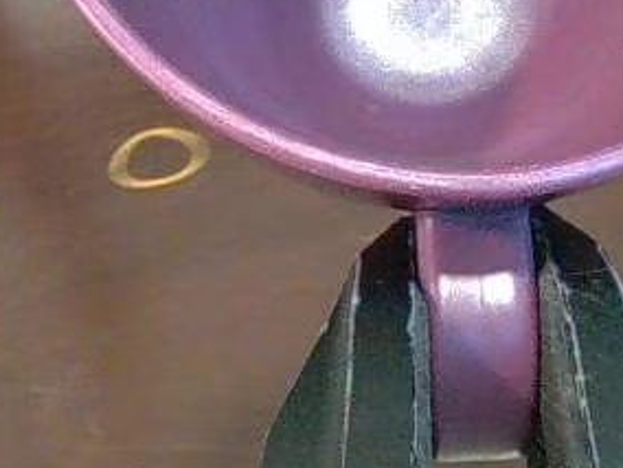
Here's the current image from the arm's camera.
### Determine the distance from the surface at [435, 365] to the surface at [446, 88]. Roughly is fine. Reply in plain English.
Roughly 0.07 m in a straight line.

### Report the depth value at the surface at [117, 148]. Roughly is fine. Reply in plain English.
Maybe 0.39 m.

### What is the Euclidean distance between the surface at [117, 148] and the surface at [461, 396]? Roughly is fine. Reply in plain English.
Around 0.33 m.

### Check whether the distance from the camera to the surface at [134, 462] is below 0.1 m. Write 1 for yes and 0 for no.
0

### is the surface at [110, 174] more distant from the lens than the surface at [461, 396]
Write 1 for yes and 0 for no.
1

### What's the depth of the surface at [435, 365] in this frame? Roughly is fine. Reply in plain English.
About 0.09 m from the camera.

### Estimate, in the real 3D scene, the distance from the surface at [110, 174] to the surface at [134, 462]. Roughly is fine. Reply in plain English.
0.14 m

